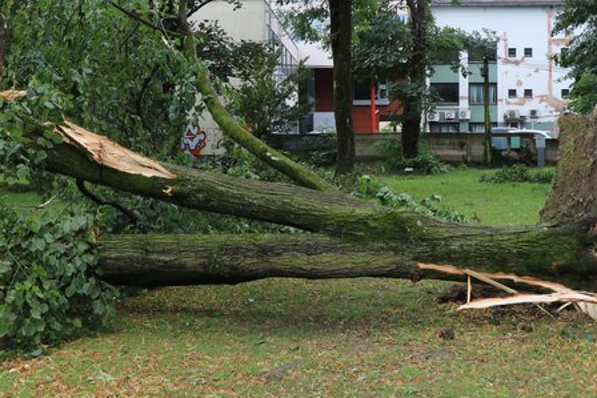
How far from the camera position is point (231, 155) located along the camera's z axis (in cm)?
714

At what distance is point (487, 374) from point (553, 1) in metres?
52.3

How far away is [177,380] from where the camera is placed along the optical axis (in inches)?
147

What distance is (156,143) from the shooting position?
6496 millimetres

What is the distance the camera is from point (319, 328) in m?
4.82

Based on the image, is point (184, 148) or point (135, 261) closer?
point (135, 261)

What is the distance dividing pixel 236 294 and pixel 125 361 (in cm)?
204

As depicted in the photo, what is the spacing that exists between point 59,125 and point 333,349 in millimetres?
2375

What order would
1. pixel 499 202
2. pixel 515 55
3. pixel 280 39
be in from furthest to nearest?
pixel 515 55, pixel 280 39, pixel 499 202

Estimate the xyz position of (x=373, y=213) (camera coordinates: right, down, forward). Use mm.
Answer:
(540, 104, 4897)

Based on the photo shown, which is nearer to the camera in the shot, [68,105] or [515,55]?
[68,105]

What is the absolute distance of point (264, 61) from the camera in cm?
2002

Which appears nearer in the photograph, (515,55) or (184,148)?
(184,148)

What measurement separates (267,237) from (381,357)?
138 centimetres

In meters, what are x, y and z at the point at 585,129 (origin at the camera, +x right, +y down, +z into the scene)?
(2.19, -0.53, 5.08)

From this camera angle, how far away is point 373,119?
36.3 metres

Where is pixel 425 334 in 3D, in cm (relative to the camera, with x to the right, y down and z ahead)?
(84, 89, 450)

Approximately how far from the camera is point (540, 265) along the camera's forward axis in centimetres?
466

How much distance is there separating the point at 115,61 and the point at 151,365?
10.5ft

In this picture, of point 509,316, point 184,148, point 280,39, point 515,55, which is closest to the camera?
point 509,316

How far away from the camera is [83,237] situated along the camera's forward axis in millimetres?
4763

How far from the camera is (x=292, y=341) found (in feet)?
14.7

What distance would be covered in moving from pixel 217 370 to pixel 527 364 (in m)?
1.73
